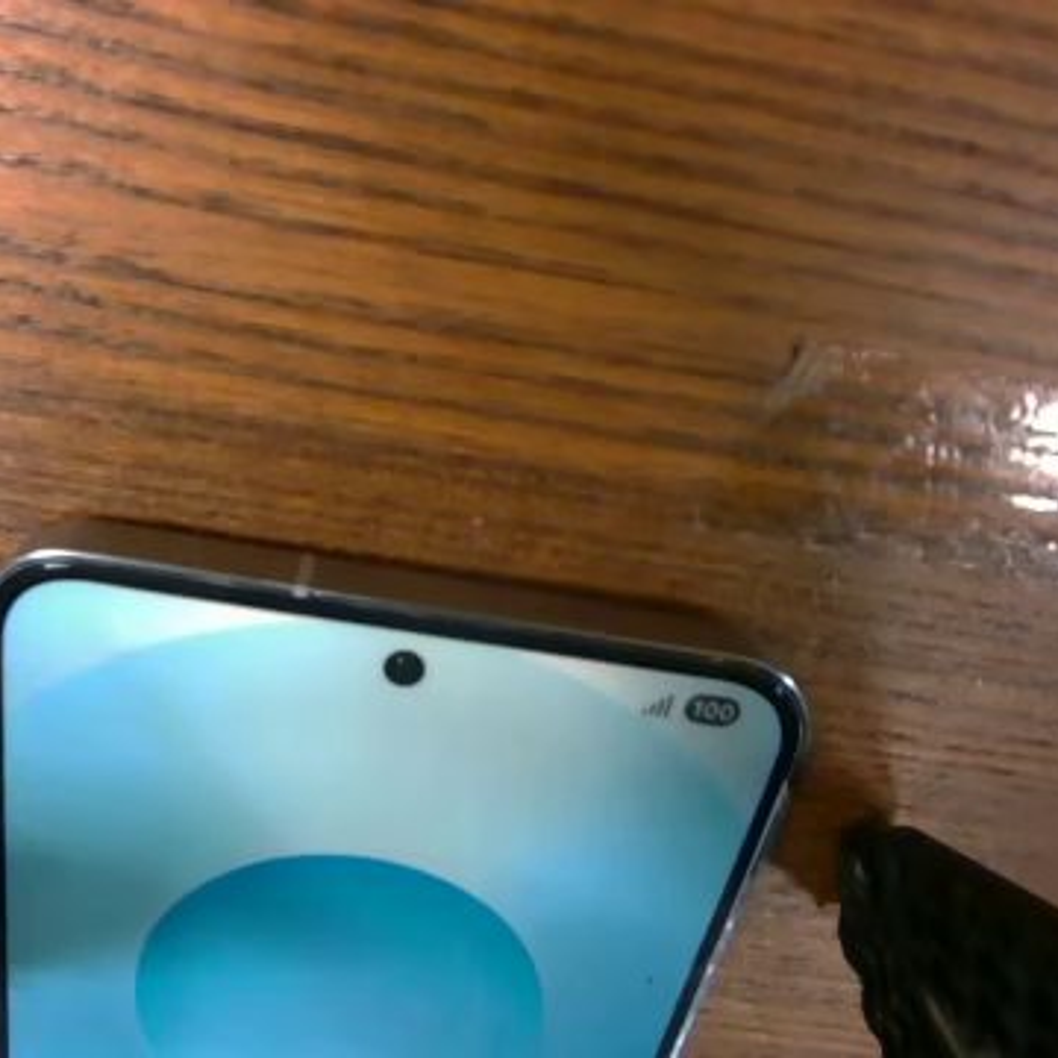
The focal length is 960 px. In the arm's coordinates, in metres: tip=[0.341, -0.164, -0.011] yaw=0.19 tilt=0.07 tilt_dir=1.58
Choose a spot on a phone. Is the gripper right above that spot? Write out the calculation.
Phone: at (380, 812)
Going straight down, the gripper lands at: (409, 869)
Gap right in the image: about -0.003 m
Gap up in the image: about 0.011 m
Image right, in the arm's axes = (cos(yaw), sin(yaw)) = (cos(0.19), sin(0.19)) = (0.982, 0.189)
Image up, in the arm's axes = (-sin(yaw), cos(yaw)) = (-0.189, 0.982)
Move = gap right * image right + gap up * image up = -0.003 * (0.982, 0.189) + 0.011 * (-0.189, 0.982) = (-0.005, 0.010) m
New position = tip + move = (0.341, -0.164) + (-0.005, 0.010) = (0.336, -0.154) m
Distance to move = sqrt((-0.005)^2 + 0.010^2) = 0.011 m
Lined up (within 0.02 m)? 0.011 < 0.02, so yes
